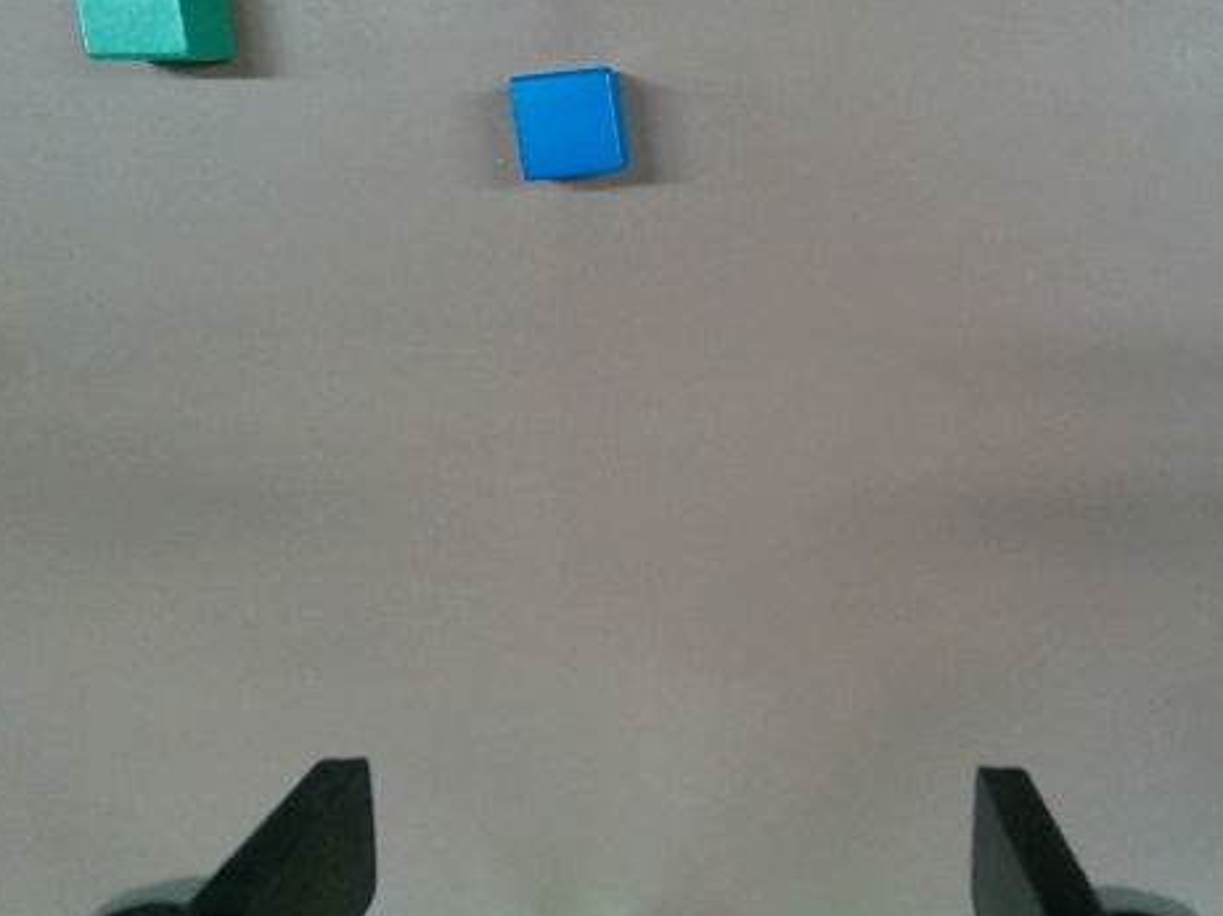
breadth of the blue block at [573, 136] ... 2.1in
